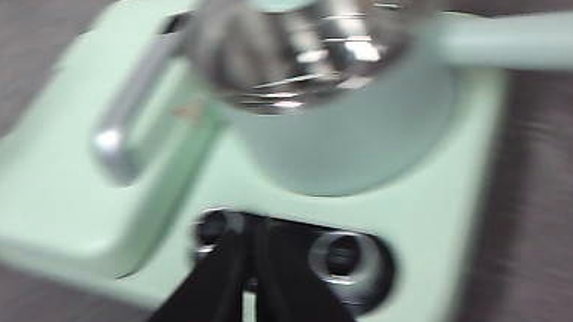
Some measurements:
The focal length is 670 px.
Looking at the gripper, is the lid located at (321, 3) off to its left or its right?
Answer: right
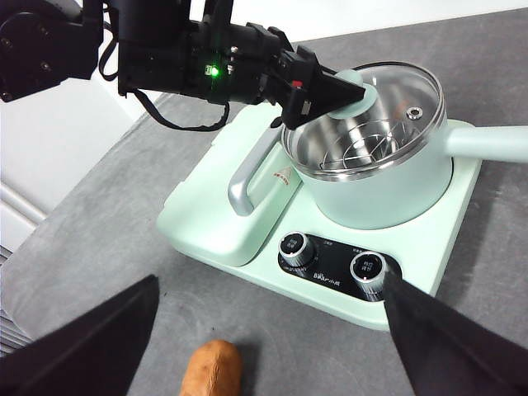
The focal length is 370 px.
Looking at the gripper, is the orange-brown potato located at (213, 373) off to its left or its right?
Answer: left
